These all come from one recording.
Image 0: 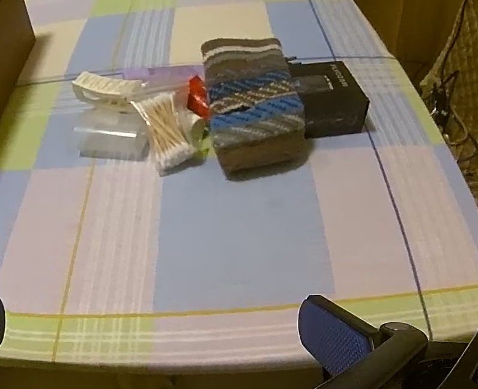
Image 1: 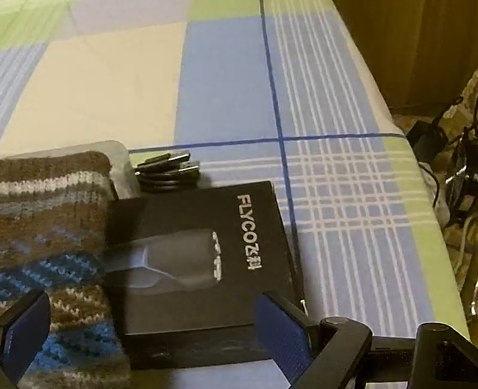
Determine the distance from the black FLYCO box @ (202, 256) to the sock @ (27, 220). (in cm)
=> 7.9 cm.
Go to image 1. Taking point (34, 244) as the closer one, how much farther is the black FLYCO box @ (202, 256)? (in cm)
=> 2.7 cm.
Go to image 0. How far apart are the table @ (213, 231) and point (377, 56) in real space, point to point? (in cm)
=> 35.6 cm.
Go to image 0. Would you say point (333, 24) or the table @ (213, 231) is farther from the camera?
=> Point (333, 24).
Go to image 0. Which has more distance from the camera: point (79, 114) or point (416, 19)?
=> Point (416, 19).
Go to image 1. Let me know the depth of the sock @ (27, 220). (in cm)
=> 17.9 cm.
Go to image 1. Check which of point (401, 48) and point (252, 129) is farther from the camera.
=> Point (401, 48).
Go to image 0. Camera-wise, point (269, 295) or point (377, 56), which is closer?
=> Point (269, 295).
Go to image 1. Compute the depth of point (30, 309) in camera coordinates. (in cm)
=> 11.0 cm.
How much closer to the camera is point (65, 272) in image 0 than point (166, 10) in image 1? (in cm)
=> 7.3 cm.
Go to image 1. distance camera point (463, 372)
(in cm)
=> 7.8 cm.
